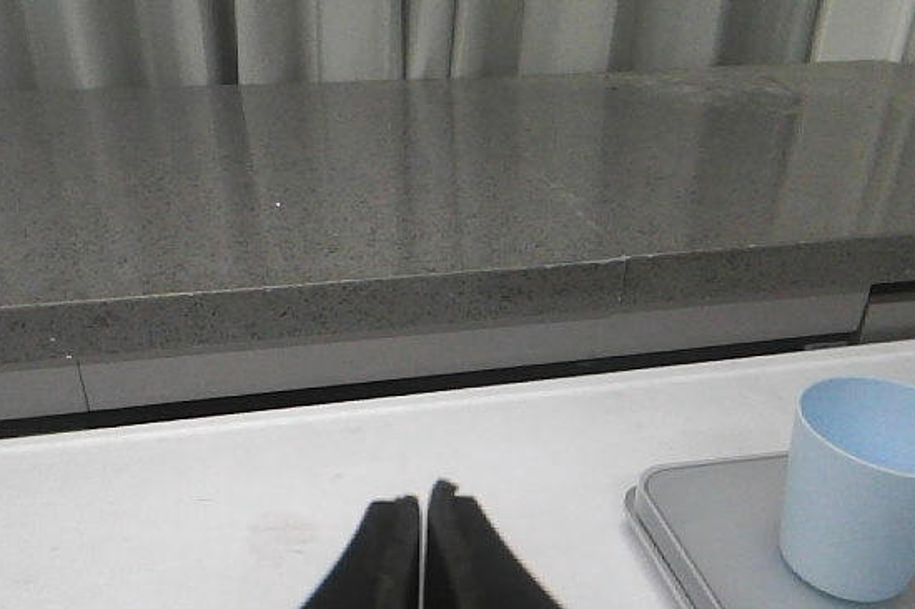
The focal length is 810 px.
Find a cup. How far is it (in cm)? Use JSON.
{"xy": [869, 478], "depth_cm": 33.1}
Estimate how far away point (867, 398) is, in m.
0.378
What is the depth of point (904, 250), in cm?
61.1
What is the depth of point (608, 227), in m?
0.614
